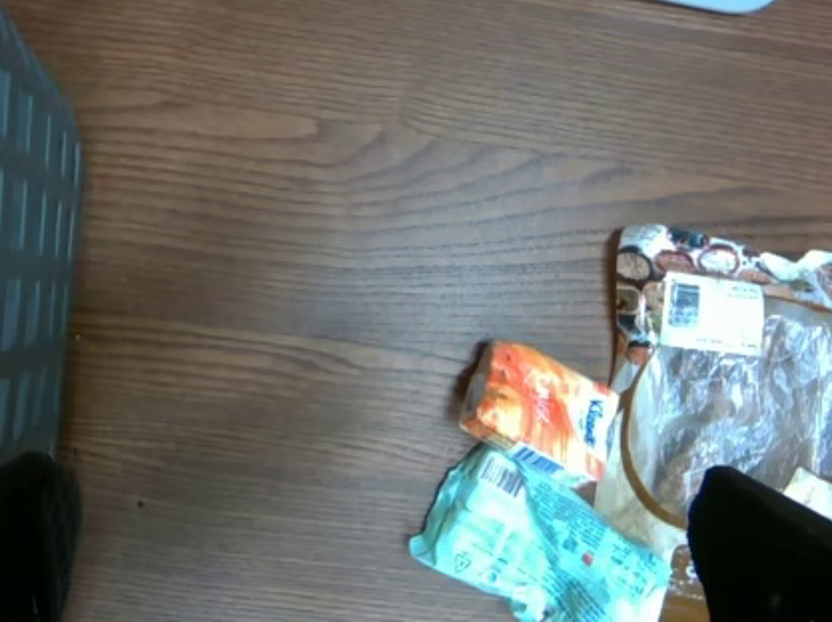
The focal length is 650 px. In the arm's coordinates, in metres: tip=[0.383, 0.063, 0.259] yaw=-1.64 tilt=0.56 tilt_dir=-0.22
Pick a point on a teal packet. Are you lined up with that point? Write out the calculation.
Teal packet: at (517, 539)
Going straight down, the gripper lands at: (330, 371)
Gap right in the picture ≈ 0.099 m
Gap up in the picture ≈ -0.084 m
Picture right, in the arm's axes = (cos(yaw), sin(yaw)) = (cos(-1.64), sin(-1.64)) = (-0.069, -0.998)
Picture up, in the arm's axes = (-sin(yaw), cos(yaw)) = (0.998, -0.069)
Move = gap right * picture right + gap up * picture up = 0.099 * (-0.069, -0.998) + (-0.084) * (0.998, -0.069) = (-0.091, -0.093) m
New position = tip + move = (0.383, 0.063) + (-0.091, -0.093) = (0.292, -0.030) m
Distance to move = sqrt((-0.091)^2 + (-0.093)^2) = 0.130 m
Lined up (within 0.02 m)? 0.130 >= 0.02, so no
